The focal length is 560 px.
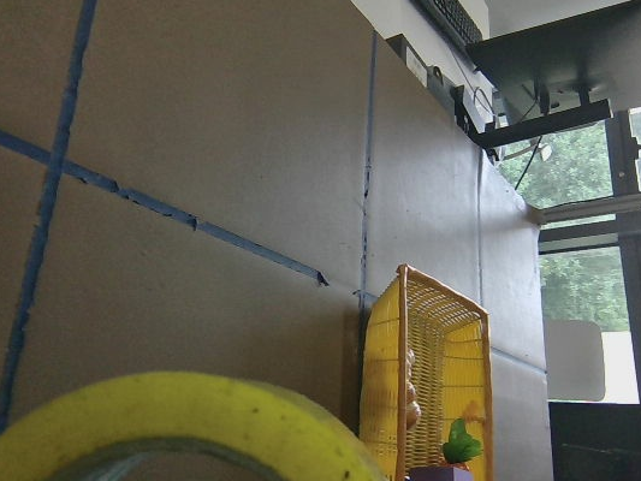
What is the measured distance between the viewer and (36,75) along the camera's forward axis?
39.1 cm

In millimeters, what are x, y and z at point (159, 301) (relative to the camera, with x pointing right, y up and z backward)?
(-127, -48, -447)

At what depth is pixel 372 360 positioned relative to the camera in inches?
25.58

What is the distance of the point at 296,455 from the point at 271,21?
58.2cm

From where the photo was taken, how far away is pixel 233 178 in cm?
53.7

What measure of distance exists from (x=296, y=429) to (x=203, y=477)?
385 mm

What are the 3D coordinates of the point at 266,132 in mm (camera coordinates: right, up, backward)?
(-56, 111, -585)

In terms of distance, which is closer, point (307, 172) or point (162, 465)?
point (162, 465)

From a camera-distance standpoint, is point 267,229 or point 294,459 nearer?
point 294,459

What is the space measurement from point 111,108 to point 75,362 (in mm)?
191

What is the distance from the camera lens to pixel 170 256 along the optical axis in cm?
46.2

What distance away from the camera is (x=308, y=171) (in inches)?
25.08

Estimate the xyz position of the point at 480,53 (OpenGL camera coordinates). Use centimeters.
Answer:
(30.6, 35.8, -106.9)

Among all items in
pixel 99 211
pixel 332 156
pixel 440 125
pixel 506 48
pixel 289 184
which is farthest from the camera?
pixel 506 48

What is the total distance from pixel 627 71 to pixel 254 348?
1015mm

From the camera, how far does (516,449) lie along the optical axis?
1067mm

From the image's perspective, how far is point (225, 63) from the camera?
1.804ft

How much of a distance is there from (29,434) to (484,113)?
61.02 inches

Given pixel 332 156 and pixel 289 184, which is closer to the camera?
pixel 289 184

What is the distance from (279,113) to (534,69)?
2.400 feet

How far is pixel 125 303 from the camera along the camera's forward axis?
1.382 feet

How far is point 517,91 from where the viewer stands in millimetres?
1214

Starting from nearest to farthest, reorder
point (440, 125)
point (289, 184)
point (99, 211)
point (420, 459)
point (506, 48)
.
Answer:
1. point (99, 211)
2. point (289, 184)
3. point (420, 459)
4. point (440, 125)
5. point (506, 48)
